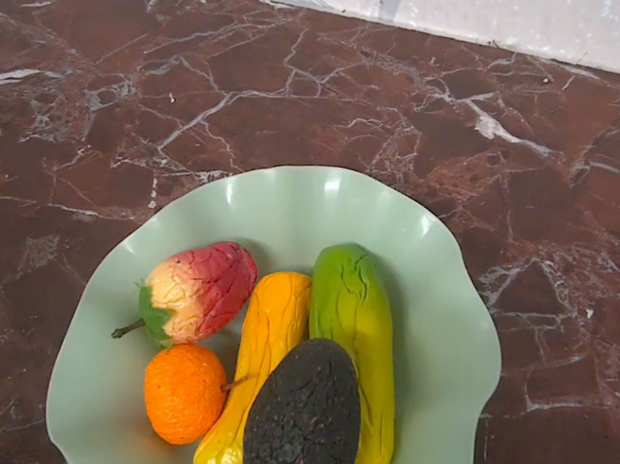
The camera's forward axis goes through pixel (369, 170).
Query: Can you work out the 3D position of the avocado relative to the camera? Please use x right, y down, z forward and give the numbers in millimeters.
Result: -24, 99, 243
